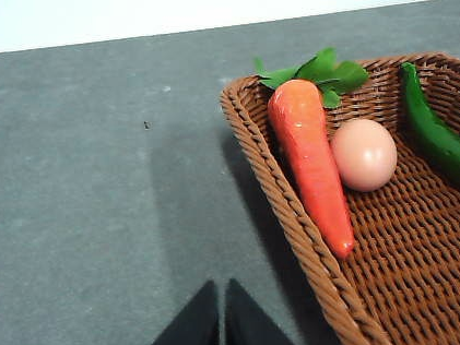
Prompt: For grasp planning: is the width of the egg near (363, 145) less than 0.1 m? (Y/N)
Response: Y

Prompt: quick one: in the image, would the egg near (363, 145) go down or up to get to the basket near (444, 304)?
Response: down

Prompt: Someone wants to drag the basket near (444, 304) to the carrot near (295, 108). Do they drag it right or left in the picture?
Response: left

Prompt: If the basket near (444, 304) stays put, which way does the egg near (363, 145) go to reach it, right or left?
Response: right

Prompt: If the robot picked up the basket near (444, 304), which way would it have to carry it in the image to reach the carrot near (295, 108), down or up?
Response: up

